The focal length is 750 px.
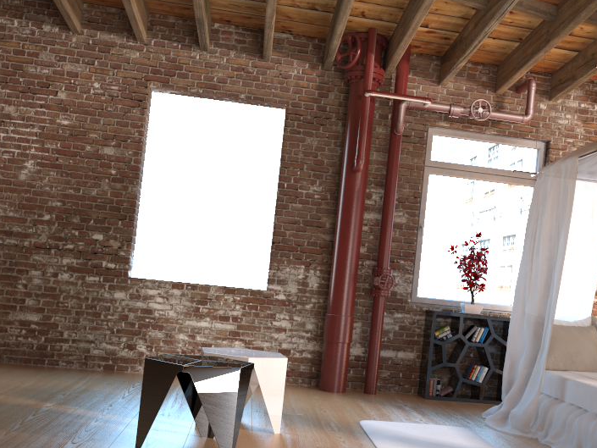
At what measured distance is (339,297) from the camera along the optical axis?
6.94m

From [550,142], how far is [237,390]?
486 cm

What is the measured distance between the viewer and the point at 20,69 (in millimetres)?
7221

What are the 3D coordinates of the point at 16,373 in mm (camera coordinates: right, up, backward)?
(-2331, -1255, -6416)

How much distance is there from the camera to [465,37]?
663cm

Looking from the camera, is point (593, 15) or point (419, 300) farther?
point (419, 300)

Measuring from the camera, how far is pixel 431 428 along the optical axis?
5.31 m

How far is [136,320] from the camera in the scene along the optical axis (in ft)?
23.3

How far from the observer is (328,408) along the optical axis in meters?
5.92

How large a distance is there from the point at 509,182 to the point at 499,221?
0.41 m

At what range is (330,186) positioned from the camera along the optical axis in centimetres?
733

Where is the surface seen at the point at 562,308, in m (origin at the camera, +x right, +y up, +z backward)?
(2.22, -0.71, -6.07)

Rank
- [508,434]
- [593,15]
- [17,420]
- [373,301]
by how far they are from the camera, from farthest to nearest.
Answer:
[373,301] > [593,15] > [508,434] > [17,420]

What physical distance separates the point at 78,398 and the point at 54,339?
5.65 ft

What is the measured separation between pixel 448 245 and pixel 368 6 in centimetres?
245

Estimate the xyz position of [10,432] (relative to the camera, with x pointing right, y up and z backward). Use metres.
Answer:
(-1.57, -1.15, -4.23)

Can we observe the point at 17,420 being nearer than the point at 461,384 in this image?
Yes

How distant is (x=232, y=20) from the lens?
7.26 meters

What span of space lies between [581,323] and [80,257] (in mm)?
4540

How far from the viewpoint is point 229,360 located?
4364 millimetres

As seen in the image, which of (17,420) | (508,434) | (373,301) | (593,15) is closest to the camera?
(17,420)

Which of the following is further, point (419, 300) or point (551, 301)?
point (419, 300)

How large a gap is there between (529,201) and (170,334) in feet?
12.5
